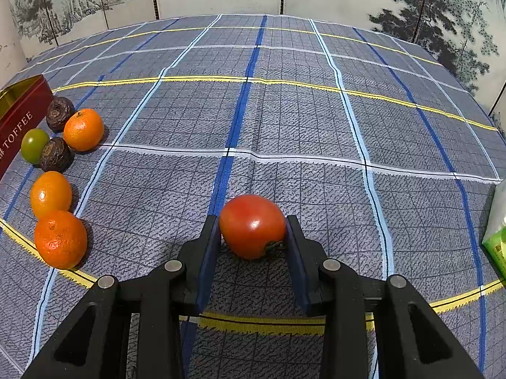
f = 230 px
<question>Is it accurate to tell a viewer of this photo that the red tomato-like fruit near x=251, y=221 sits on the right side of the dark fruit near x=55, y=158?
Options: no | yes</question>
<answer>yes</answer>
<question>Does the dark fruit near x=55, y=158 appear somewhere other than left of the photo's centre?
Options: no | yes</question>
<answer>no</answer>
